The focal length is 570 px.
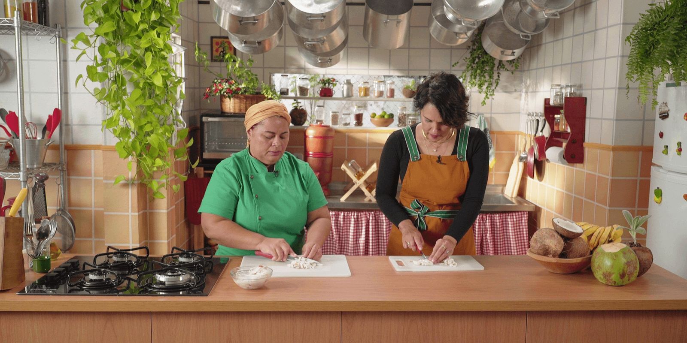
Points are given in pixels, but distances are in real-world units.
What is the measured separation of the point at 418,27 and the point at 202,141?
1.92 m

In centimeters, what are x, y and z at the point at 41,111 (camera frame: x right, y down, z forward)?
(-170, -34, 320)

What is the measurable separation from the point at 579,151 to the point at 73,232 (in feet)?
9.95

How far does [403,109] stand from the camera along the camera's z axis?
4559 millimetres

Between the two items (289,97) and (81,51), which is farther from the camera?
(289,97)

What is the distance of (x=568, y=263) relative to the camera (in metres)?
2.00

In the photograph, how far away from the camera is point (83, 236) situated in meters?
3.33

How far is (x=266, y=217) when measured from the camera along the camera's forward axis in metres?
2.27

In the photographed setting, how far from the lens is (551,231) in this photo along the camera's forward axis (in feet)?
6.61

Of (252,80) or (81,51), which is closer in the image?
(81,51)

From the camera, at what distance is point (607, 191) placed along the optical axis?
10.6 ft

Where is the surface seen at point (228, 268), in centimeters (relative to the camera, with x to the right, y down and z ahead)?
(-43, 36, 210)

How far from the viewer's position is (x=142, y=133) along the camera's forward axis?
3.08 meters

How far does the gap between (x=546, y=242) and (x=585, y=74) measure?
190cm

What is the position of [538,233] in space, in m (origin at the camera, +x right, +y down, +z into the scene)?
(0.70, 0.22, 2.04)

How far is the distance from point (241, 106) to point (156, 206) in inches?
41.5

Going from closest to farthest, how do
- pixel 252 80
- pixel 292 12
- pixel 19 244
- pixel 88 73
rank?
pixel 19 244
pixel 88 73
pixel 292 12
pixel 252 80

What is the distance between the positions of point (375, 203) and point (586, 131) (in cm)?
149

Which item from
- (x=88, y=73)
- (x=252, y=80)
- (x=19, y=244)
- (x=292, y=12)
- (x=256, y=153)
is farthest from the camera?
(x=252, y=80)

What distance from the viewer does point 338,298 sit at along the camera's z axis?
1.76 metres

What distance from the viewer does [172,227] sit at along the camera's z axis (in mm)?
3611

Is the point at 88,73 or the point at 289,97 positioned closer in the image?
the point at 88,73

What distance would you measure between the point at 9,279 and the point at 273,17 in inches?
93.6
